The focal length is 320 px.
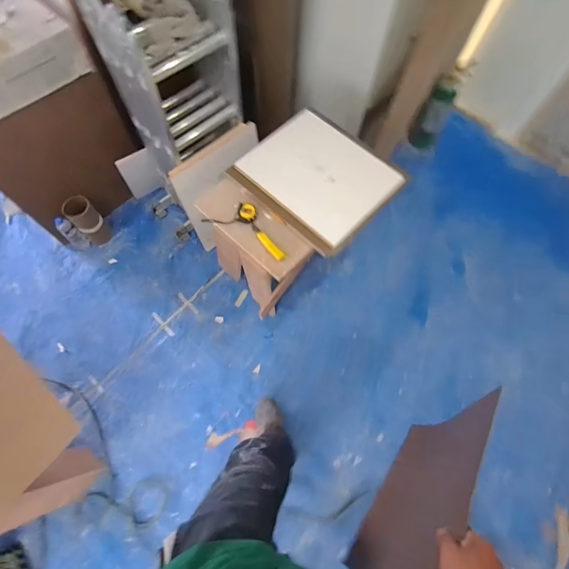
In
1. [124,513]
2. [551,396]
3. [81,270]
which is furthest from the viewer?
[81,270]

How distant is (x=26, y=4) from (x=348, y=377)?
1878 mm

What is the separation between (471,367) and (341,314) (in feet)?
2.23

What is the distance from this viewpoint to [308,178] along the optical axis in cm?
120.8

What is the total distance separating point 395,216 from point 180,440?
1504mm

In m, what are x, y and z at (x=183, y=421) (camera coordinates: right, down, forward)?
(-0.424, 0.575, 1.362)

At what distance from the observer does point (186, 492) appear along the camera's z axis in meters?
1.27

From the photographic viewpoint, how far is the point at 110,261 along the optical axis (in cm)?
160.7

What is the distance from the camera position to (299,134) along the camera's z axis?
1.25m

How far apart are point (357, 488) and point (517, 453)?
70.8 centimetres

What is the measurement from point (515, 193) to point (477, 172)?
240 millimetres

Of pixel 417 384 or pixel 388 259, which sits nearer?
pixel 417 384

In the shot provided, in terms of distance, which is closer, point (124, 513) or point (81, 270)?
point (124, 513)

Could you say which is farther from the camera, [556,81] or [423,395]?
[556,81]

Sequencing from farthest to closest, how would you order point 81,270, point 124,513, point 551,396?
point 81,270
point 551,396
point 124,513

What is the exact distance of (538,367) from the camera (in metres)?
1.47

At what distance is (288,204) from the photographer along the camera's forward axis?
1183 millimetres

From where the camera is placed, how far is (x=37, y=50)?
1107mm

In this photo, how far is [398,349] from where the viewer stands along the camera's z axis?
150.6 centimetres

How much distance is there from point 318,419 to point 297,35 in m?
1.61

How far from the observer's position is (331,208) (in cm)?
115.5

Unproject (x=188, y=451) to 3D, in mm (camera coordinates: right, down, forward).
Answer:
(-393, 685, 1326)

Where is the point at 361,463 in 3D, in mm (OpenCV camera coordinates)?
(312, 722, 1309)
